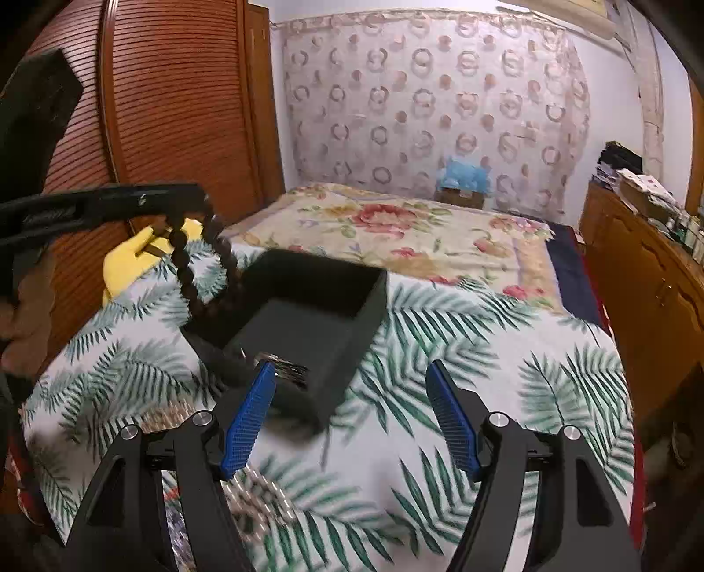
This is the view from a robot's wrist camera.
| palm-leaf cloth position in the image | (462, 352) |
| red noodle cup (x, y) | No red noodle cup visible. |
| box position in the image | (308, 282) |
